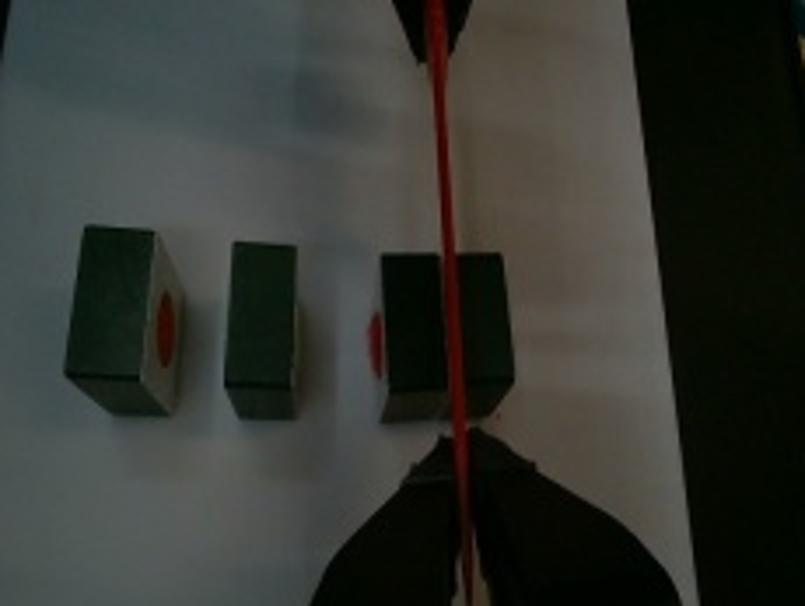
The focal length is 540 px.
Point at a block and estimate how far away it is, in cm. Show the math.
Location: (127, 327)
Edge pixels: (72, 316), (180, 326)
Size in the image = sqrt((180 - 72)^2 + (326 - 316)^2) = 108 px
True size ≈ 3.1 cm
Depth = focal length * true size / size in the image = 540 * 3.1 / 108 = 15.5 cm
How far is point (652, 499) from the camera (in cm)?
20.1
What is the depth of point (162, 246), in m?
0.157
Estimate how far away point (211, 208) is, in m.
0.191
